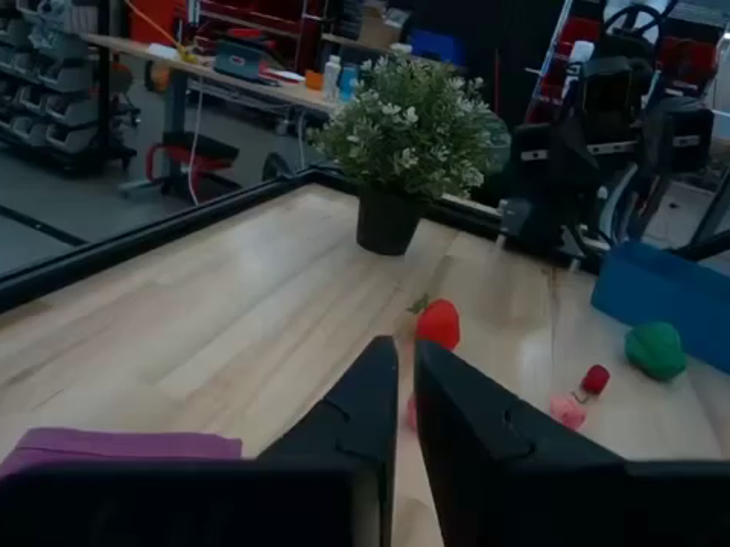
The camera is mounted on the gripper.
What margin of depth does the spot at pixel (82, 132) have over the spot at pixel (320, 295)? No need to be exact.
2583 mm.
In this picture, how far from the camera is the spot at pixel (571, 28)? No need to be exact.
4544 mm.
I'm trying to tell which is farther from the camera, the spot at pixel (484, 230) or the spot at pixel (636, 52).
The spot at pixel (484, 230).
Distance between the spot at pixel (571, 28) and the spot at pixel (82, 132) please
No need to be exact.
4193 mm.
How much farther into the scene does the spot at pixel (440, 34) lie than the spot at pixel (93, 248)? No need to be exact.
4292 mm.
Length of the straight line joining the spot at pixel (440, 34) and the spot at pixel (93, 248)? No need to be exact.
4946 mm.
